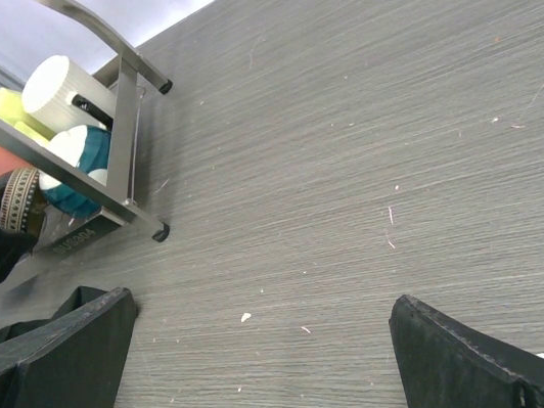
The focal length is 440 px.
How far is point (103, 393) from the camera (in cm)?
12.5
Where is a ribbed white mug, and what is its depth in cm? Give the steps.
Location: (61, 81)
Edges: (33, 74), (103, 127)
Size in the image = √((103 - 33)² + (127 - 74)²) = 88 px
Actual size ≈ 10.7 cm
Distance = focal length · actual size / size in the image = 440 · 10.7 / 88 = 53.5 cm
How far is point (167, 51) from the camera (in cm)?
70.1
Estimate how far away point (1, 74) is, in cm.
89.1
